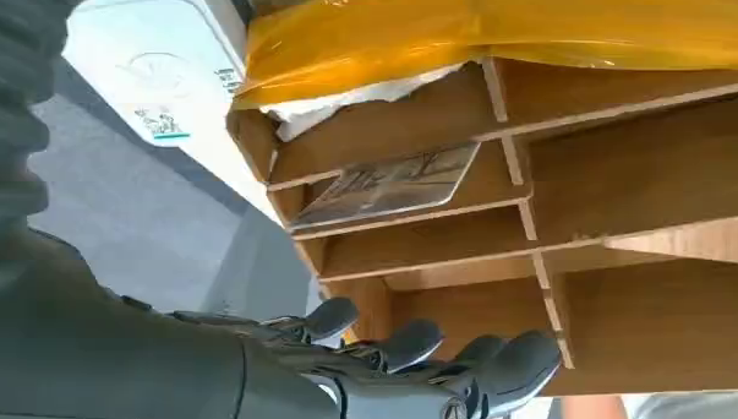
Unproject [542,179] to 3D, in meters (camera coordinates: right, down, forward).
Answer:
(0.073, -0.012, 0.217)

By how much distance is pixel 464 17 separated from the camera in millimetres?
173

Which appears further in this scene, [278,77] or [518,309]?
[518,309]

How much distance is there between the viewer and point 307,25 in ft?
0.707

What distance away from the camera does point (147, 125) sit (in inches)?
11.06

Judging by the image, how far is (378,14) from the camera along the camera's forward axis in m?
0.198

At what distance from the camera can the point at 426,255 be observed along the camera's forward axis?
0.740 ft

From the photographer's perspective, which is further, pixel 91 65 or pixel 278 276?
pixel 278 276

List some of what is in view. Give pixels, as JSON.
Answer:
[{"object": "card", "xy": [384, 186]}]

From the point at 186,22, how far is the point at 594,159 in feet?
0.579

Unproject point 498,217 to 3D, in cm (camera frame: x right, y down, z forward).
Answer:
(5.5, 0.3, 21.9)

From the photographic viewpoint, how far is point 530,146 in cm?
23.0

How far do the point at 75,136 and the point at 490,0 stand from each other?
5.910 ft

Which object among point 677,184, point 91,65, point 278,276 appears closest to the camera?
point 677,184

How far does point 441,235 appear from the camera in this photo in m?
0.228

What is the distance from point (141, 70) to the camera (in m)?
0.249

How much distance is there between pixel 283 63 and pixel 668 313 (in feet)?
0.674

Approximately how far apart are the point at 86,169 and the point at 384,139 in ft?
6.279
